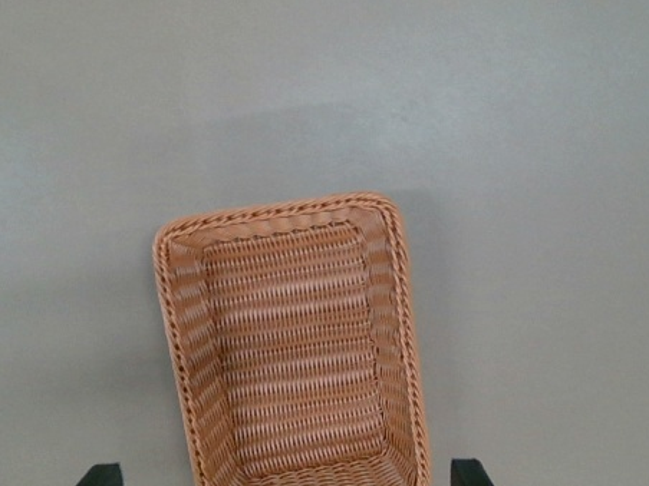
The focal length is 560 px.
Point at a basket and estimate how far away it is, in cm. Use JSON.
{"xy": [285, 298], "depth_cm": 60.1}
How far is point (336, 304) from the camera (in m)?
0.603
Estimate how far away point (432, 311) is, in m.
0.609
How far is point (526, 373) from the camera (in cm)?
62.2
